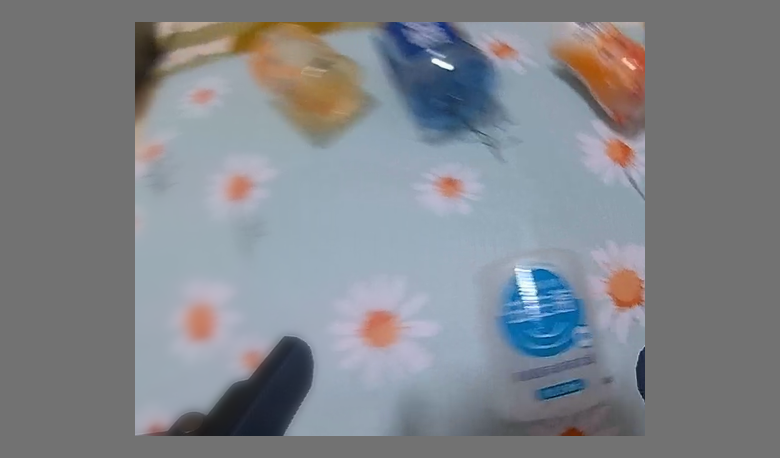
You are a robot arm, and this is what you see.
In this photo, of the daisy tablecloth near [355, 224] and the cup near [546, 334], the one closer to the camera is the cup.
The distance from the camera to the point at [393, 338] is 22.2 cm.
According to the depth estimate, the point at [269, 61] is 26.0 cm from the camera.
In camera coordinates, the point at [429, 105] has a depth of 24.4 cm.
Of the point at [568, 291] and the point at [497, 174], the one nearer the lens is the point at [568, 291].
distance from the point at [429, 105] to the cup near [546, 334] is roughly 16.3 cm
